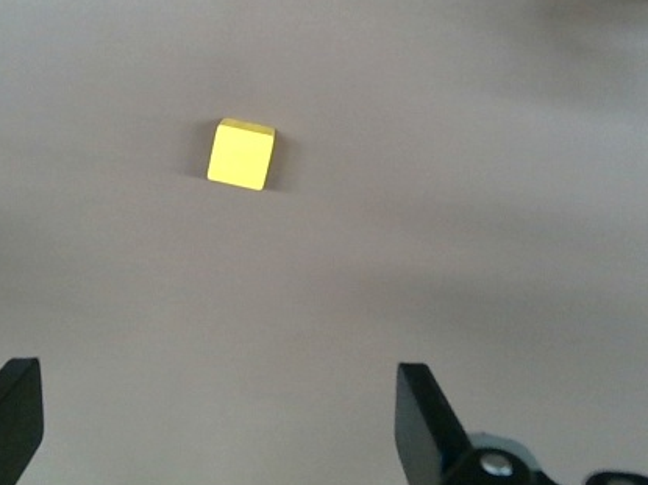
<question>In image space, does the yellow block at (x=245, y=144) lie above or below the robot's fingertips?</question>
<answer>In the picture, the yellow block at (x=245, y=144) is above the robot's fingertips.</answer>
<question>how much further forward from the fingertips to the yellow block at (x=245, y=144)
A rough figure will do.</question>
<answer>Roughly 0.36 m ahead of the tips.</answer>
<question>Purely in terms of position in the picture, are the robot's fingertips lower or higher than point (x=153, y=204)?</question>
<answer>The robot's fingertips are lower in the picture.</answer>
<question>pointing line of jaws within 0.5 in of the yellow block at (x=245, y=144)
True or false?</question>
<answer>False.</answer>
